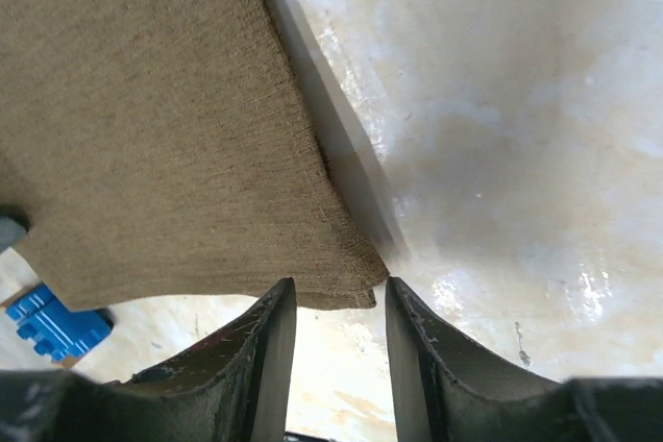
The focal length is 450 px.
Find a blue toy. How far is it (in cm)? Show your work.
Position in the image: (65, 332)
Opposite edges: (27, 294), (88, 351)
Size in the image = √((88 − 27)² + (351 − 294)²) = 83 px
True size ≈ 5.6 cm
Depth = focal length × true size / size in the image = 450 × 5.6 / 83 = 30.4 cm
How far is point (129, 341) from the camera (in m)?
0.344
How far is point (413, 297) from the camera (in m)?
0.119
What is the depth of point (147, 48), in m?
0.156
